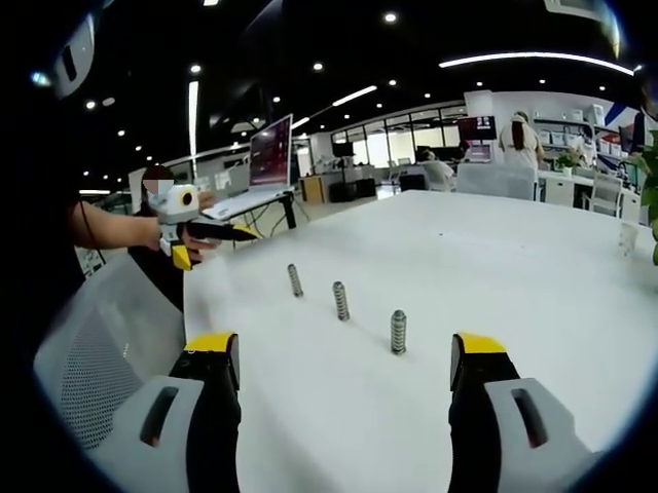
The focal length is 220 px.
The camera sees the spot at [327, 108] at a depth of 4.87 meters.
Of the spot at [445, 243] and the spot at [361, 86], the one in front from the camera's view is the spot at [445, 243].
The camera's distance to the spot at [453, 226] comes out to 0.56 meters.
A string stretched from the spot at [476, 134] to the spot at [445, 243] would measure 3.20 meters.
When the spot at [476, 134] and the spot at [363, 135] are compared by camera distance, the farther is the spot at [363, 135].
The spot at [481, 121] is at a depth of 2.33 meters.
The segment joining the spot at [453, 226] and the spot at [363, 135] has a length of 5.80 meters.
